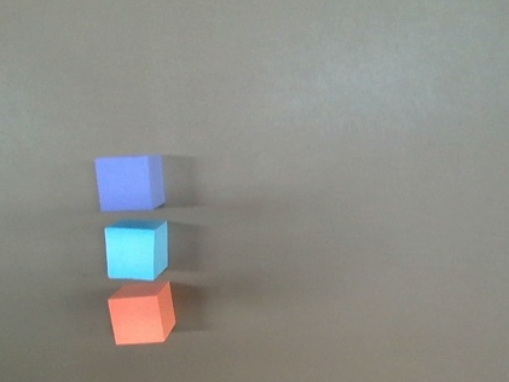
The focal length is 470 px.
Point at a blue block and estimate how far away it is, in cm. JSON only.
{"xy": [131, 180], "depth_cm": 51.9}
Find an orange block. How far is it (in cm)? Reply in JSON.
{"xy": [142, 307], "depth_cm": 56.5}
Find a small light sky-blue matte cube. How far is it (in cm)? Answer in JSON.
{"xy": [136, 243], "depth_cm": 54.5}
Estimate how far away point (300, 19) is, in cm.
52.7
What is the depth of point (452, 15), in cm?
52.0
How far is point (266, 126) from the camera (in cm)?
56.0
